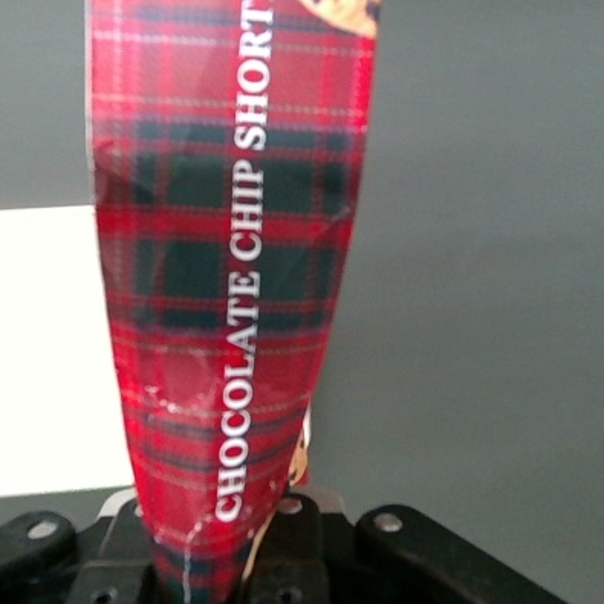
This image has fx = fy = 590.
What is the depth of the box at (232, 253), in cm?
7.6
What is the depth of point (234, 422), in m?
0.081
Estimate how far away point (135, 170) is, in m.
0.072
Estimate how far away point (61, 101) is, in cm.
45.7
